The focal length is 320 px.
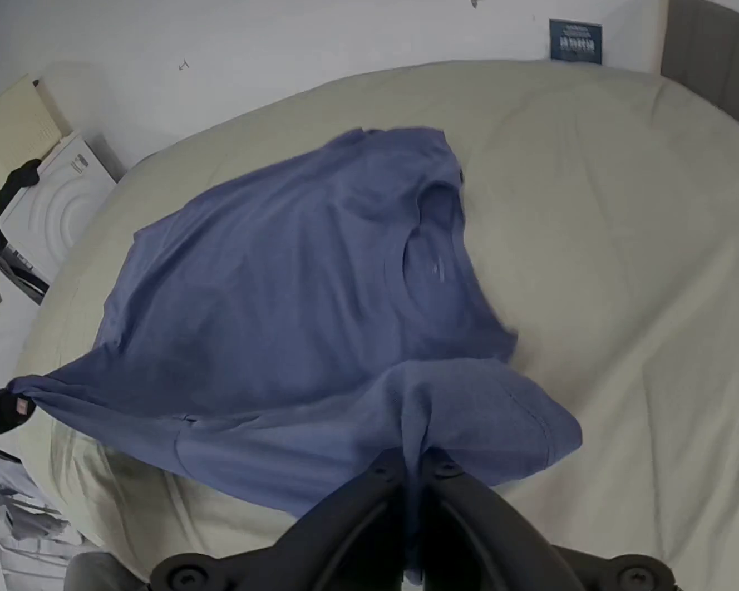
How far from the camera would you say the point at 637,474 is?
0.477ft

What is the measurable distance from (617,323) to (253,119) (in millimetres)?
963

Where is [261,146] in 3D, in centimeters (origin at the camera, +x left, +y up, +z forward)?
(24.0, 32.2, 62.1)

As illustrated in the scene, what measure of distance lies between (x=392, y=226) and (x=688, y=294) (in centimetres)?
31.9

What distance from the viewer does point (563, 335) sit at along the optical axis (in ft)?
0.74

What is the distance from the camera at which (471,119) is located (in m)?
0.46

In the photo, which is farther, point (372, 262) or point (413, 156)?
point (413, 156)

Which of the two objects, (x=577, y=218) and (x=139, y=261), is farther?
(x=139, y=261)

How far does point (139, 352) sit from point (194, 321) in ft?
0.35

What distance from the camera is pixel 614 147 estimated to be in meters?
0.33

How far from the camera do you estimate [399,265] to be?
30.3 cm

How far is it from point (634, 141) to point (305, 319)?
0.53 metres

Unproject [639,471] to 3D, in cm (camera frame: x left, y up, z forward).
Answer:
(-19.3, -12.6, 14.6)

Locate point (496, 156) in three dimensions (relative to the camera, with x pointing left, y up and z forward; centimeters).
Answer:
(-16.5, 19.1, 37.8)

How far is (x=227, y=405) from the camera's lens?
0.903 feet

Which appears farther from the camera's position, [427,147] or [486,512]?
[427,147]

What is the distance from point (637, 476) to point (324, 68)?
3.820ft

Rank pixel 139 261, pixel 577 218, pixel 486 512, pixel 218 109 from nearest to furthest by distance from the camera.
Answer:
pixel 486 512 < pixel 577 218 < pixel 139 261 < pixel 218 109

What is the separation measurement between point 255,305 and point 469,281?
0.742 feet

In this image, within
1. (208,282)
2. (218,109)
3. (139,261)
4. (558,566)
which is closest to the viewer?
(558,566)

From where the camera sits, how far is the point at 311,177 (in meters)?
0.43

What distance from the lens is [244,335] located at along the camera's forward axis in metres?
0.32

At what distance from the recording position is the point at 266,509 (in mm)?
217
